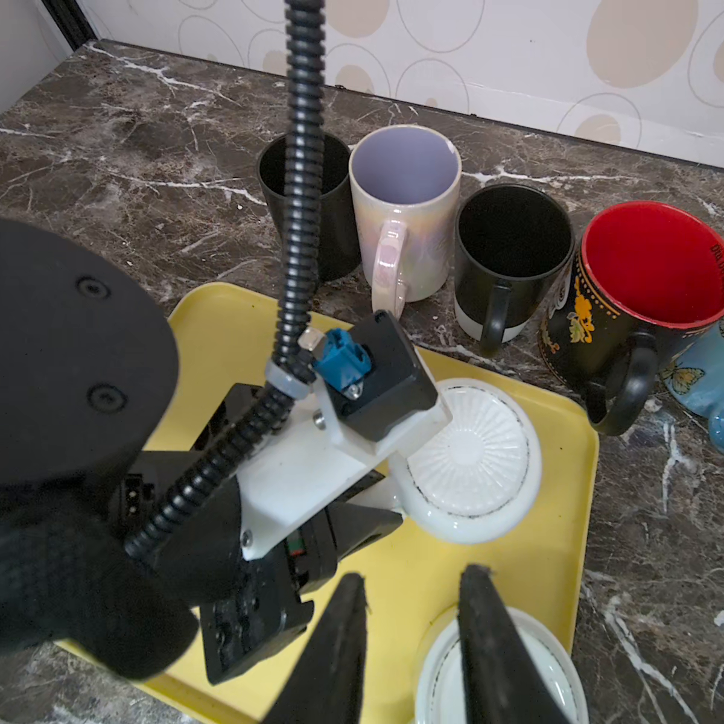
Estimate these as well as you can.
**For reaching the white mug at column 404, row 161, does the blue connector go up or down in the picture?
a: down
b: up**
b: up

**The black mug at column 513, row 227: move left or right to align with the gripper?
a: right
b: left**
b: left

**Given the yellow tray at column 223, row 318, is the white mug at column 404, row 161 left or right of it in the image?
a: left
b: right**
b: right

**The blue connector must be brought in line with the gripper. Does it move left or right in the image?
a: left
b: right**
b: right

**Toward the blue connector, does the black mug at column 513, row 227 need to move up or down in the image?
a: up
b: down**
b: down

